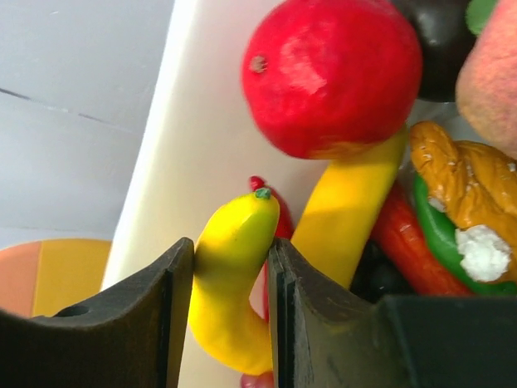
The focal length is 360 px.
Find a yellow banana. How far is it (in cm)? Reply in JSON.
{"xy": [229, 330], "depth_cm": 15.2}
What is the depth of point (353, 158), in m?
0.17
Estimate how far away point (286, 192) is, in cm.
22.1
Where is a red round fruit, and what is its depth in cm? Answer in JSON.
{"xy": [332, 72], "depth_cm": 12.9}
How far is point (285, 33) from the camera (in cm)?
13.4
